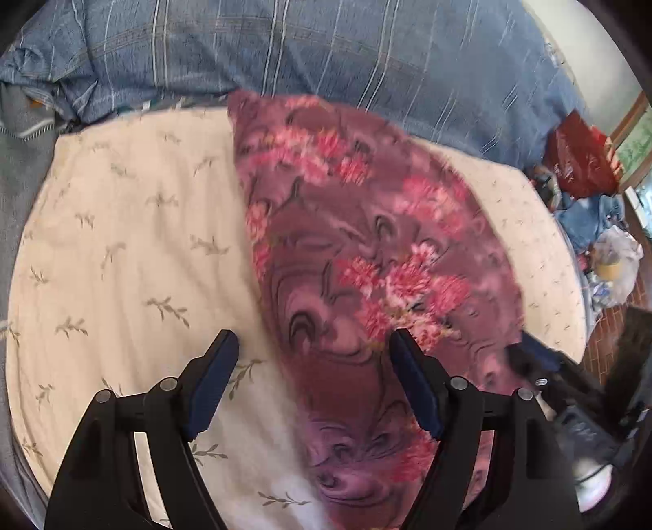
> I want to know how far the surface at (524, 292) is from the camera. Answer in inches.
Its depth is about 9.0 inches.
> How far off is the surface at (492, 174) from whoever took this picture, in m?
The surface at (492, 174) sits about 0.350 metres away.
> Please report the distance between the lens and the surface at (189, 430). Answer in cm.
Around 5.6 centimetres.
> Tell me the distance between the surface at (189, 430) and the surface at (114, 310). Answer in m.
Just about 0.095 metres.
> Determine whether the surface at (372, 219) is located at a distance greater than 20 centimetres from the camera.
No
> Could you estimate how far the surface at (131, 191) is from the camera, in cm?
I'd say 14.1 centimetres.
